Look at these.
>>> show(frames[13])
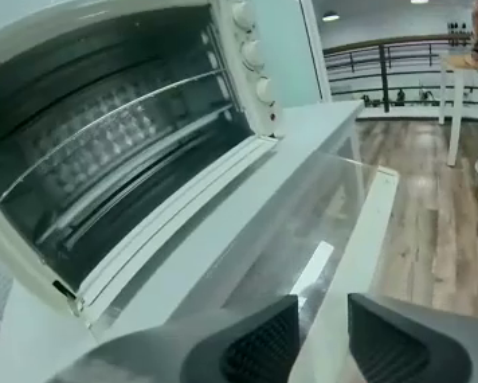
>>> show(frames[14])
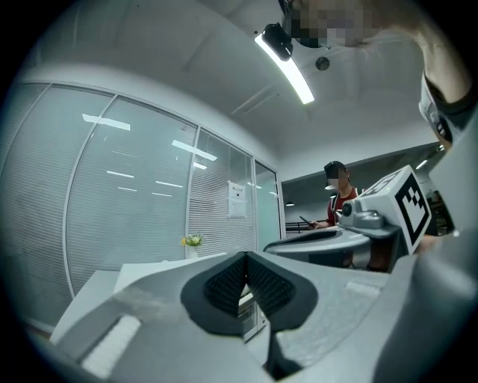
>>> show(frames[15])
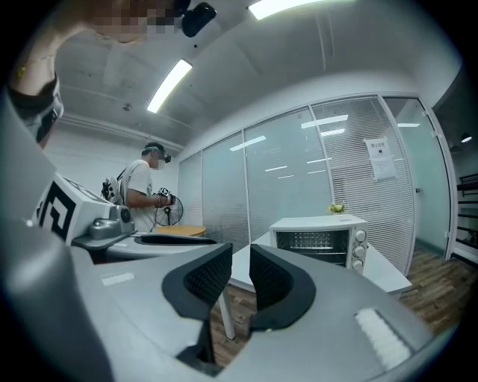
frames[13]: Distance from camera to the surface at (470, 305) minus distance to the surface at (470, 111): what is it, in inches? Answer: -31.7
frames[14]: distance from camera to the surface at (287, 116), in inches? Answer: 95.7
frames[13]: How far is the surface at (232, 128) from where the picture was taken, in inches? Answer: 14.0
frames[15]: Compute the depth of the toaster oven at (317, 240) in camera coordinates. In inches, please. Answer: 22.7
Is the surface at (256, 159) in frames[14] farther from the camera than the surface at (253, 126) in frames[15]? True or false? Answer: true
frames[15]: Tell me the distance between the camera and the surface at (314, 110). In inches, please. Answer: 46.4
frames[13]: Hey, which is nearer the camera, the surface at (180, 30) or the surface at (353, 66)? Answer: surface at (180, 30)
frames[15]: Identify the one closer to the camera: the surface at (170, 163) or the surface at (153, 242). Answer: surface at (153, 242)
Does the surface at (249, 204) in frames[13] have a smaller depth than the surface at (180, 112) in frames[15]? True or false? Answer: true
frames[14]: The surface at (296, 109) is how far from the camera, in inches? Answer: 86.1
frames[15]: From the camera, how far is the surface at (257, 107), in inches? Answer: 66.9
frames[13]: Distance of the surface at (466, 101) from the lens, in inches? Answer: 46.1
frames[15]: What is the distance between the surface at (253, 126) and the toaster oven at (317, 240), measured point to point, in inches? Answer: 69.7
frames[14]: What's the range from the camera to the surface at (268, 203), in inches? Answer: 87.4
